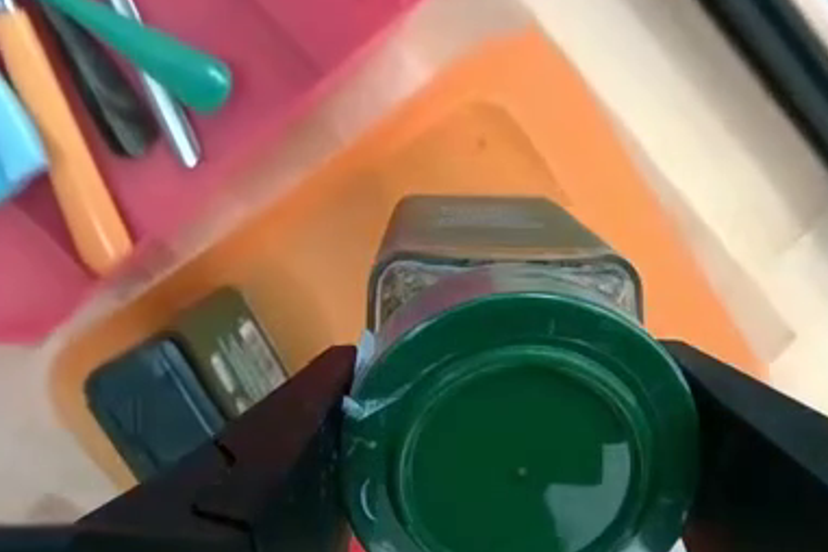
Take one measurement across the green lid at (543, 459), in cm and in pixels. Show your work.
Real span: about 4.3 cm
Endpoints: (344, 459), (696, 459)
Apparent span = 696 - 344 = 352 px
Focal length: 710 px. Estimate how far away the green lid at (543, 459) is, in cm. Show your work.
Distance = focal length * real span / apparent span = 710 * 4.3 / 352 = 8.7 cm
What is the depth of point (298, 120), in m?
0.272
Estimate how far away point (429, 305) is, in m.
0.090
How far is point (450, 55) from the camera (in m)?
0.274
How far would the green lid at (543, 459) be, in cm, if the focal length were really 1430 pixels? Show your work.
Distance = focal length * real span / apparent span = 1430 * 4.3 / 352 = 17.5 cm
